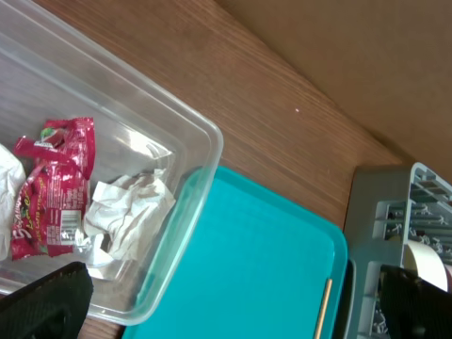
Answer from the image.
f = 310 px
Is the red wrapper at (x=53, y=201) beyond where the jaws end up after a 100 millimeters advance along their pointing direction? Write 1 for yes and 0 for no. 1
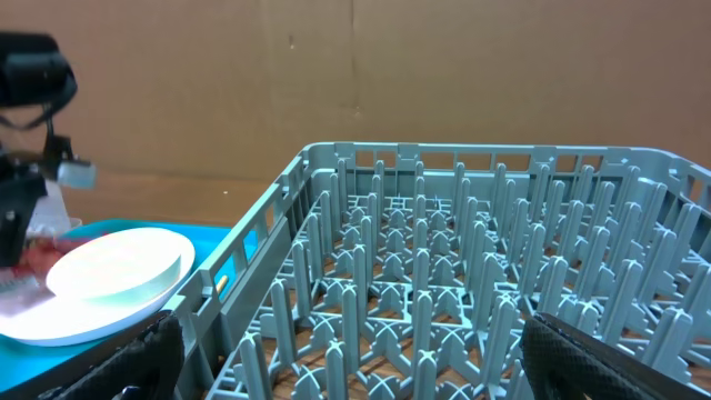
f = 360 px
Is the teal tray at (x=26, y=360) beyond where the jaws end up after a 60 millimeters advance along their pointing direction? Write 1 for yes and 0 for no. 1
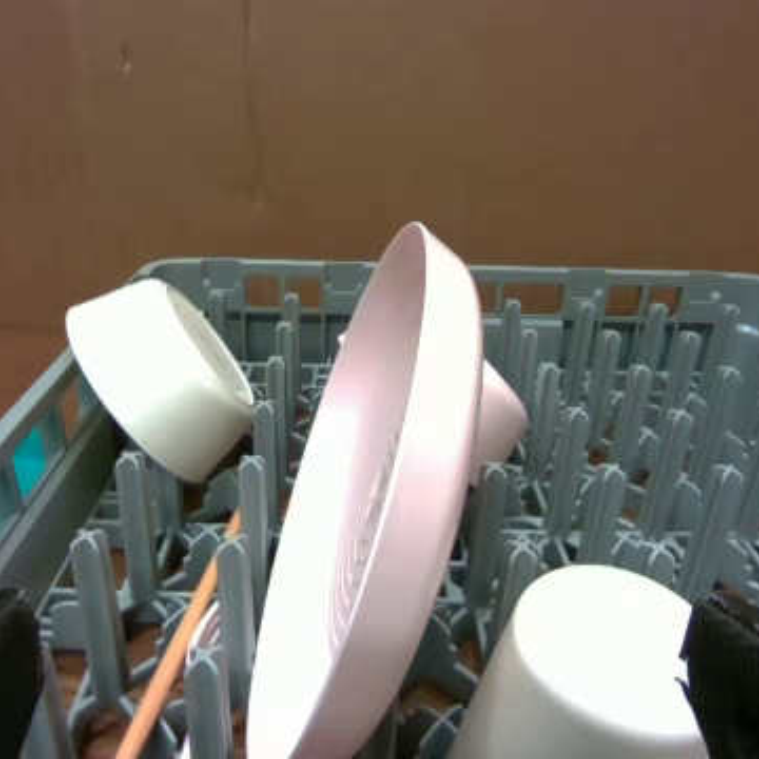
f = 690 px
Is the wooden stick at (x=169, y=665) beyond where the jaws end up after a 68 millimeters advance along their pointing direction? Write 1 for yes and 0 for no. 1
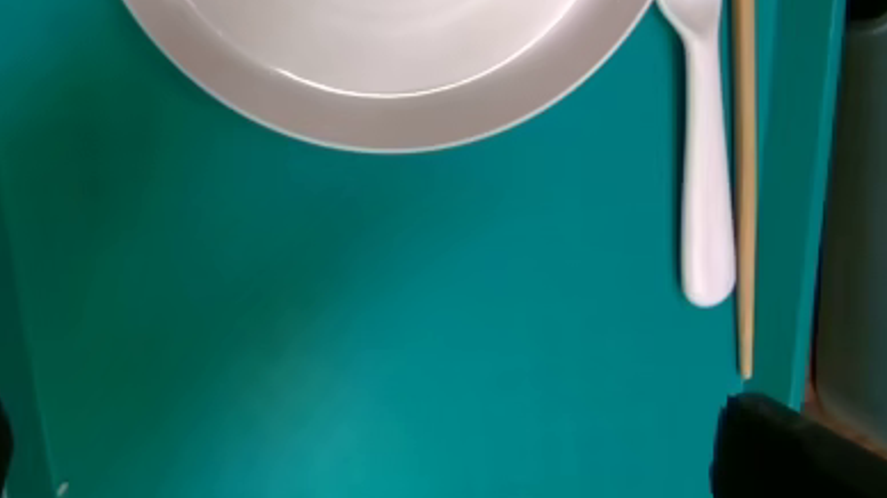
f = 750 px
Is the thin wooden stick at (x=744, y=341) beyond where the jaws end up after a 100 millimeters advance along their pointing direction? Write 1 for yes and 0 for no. 1
